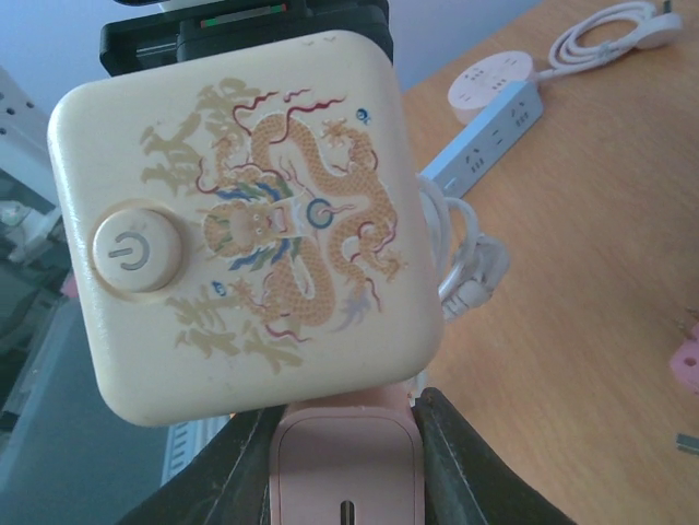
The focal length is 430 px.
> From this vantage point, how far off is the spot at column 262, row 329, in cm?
I'd say 6.4 cm.
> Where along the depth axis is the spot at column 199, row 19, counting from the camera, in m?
Maybe 0.142 m.
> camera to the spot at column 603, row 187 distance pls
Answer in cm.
Its depth is about 36.6 cm.
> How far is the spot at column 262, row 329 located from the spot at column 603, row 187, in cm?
roughly 38.8 cm
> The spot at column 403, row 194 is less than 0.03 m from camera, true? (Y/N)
N.
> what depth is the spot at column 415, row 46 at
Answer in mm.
The spot at column 415, row 46 sits about 667 mm away.
